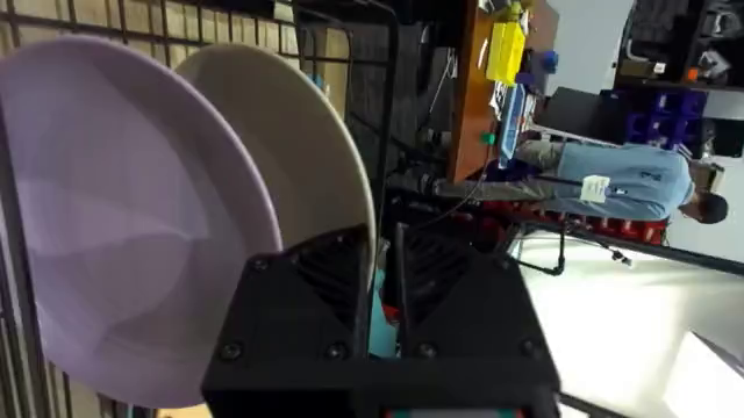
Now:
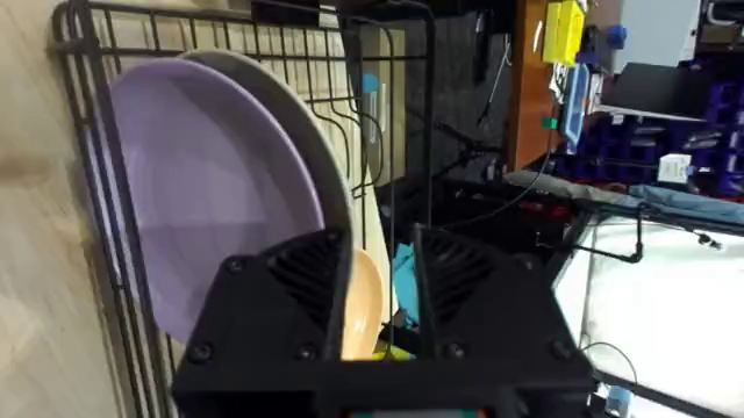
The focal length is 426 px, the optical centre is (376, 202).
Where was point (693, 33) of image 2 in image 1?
[614, 65]
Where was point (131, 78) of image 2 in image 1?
[34, 54]
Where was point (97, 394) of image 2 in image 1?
out of view
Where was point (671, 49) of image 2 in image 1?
[594, 78]
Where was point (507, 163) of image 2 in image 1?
[446, 174]
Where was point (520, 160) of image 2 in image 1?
[459, 173]
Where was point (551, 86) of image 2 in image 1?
[491, 103]
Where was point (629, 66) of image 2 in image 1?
[559, 90]
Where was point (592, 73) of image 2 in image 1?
[527, 94]
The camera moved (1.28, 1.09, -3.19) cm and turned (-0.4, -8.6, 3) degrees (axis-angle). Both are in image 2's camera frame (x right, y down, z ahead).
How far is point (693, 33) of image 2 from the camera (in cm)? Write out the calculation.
In image 1: (614, 65)
Lens distortion: small
With the camera's turn undone = (614, 65) rotated by (0.4, 8.6, -3) degrees = (698, 32)
Parallax in x = 698 − 693 = 5 px, too small to triangulate
Depth ≈ 420.1 cm
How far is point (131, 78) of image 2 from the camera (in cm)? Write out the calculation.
In image 1: (34, 54)
Lens distortion: small
With the camera's turn undone = (34, 54) rotated by (0.4, 8.6, -3) degrees = (122, 80)
Parallax in x = 122 − 131 = -9 px, too small to triangulate
Depth ≈ 22.1 cm
